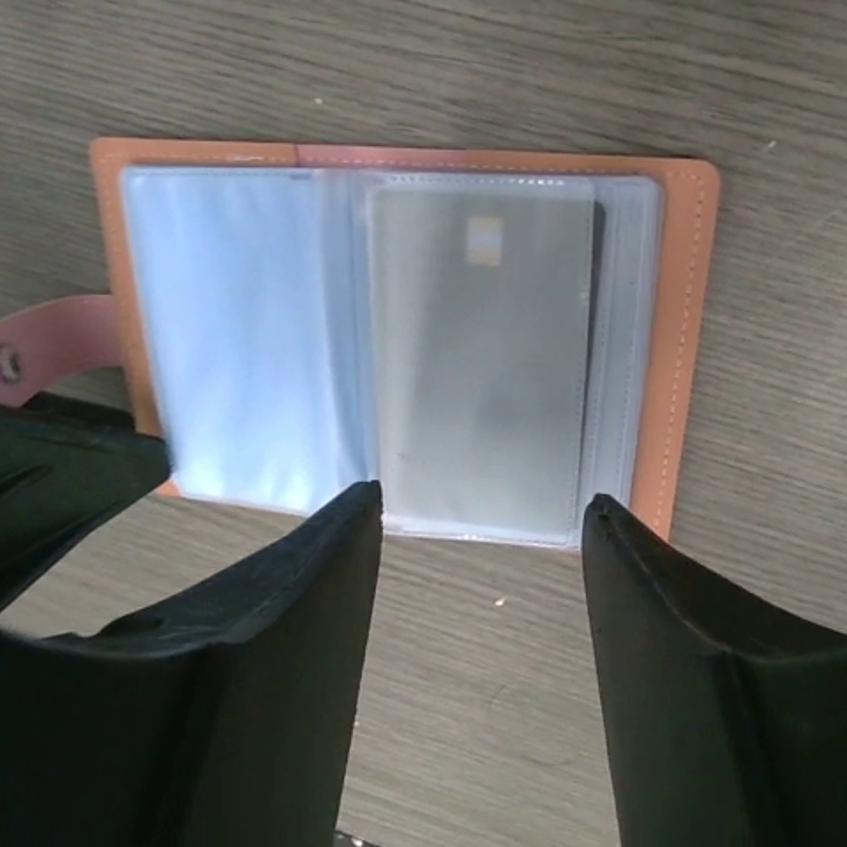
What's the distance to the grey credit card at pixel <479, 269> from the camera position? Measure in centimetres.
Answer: 16.5 cm
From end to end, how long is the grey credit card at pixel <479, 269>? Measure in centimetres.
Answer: 9.1 cm
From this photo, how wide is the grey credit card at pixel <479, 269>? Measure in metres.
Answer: 0.054 m
